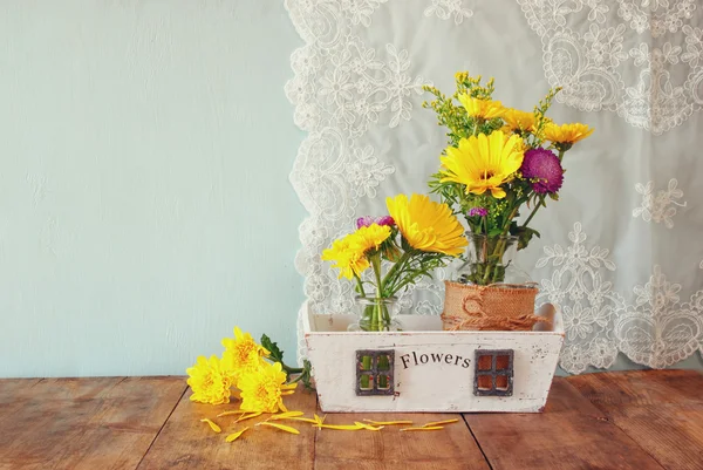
the white wooden crate major axis length	0.27 meters
the flower bouquet located at <496, 196> actual length	0.28 meters
estimated width of the decorative metal plate located at <375, 372>	0.04 meters
